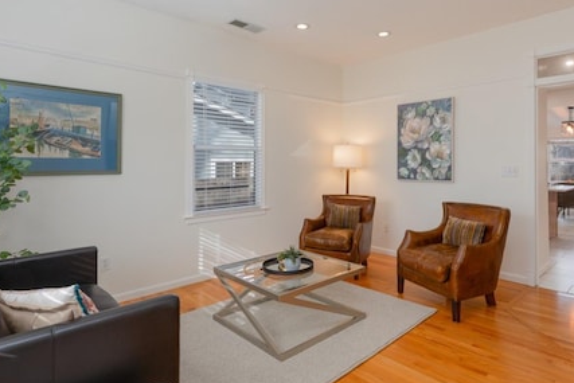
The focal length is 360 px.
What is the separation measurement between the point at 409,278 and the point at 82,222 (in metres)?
2.94

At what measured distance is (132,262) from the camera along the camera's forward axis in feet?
11.8

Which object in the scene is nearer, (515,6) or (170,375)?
(170,375)

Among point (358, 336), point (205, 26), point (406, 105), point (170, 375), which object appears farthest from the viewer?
point (406, 105)

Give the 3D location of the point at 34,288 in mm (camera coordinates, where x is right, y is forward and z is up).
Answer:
(-1582, 2498, -594)

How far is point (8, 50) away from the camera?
2871 millimetres

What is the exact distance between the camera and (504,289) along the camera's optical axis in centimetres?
352

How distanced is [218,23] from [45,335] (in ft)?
10.7

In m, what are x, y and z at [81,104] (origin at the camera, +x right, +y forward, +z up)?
(-1.75, 3.20, 0.77)

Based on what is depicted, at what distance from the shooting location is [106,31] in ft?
10.7

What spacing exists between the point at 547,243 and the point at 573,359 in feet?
7.06

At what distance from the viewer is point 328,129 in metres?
5.14

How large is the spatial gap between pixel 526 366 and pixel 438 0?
2932 millimetres

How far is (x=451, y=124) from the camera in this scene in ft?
13.2

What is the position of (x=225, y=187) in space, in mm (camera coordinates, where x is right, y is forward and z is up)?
(-688, 4212, 66)

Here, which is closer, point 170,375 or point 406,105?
point 170,375

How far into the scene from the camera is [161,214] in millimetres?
3725

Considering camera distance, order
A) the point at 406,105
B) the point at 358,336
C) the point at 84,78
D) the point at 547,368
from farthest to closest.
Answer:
the point at 406,105
the point at 84,78
the point at 358,336
the point at 547,368

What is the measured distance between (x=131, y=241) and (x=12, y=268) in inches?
45.5

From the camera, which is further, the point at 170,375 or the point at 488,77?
the point at 488,77

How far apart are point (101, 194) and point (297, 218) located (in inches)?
92.5

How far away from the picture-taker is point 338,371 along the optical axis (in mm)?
2304

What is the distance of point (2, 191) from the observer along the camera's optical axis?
8.32ft
